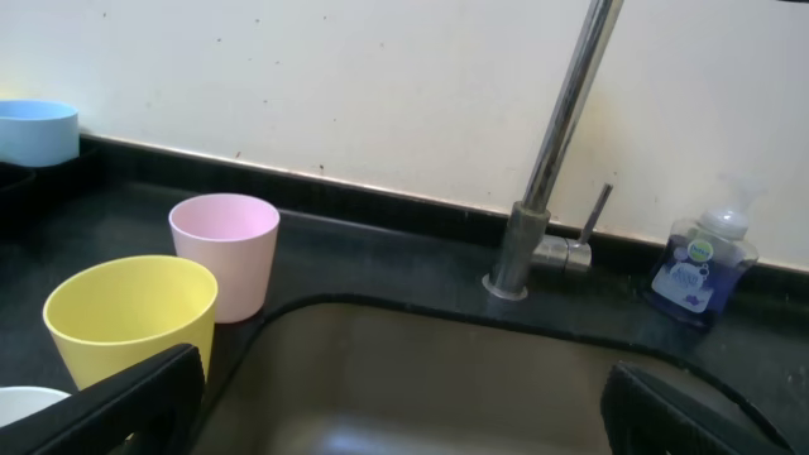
Q: Rotate this image 180 degrees: would the white cup at [23, 400] then appear higher than the pink cup at [223, 223]? Return JSON.
A: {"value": "yes"}
Q: Ignoring the half of the frame that the yellow cup at [130, 307] is missing from, which half remains to look at, right or left? Return JSON.
A: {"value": "left"}
Q: Is the pink cup at [223, 223] lost if only the right half of the frame is kept? Return JSON.
A: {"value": "yes"}
Q: In the camera image, if the gripper moves a little to the right, is it moving away from or toward the yellow cup at [130, 307]? Return JSON.
A: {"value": "away from"}
Q: If one sentence says the white cup at [23, 400] is not left of centre and another says the white cup at [23, 400] is not right of centre, which sentence is correct, the first or the second? Return JSON.
A: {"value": "the second"}
Q: If the box drawn around the pink cup at [223, 223] is expanded until it covers the white cup at [23, 400] too, which vertical edge of the box stays where it was, the left or right one? Return JSON.
A: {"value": "right"}
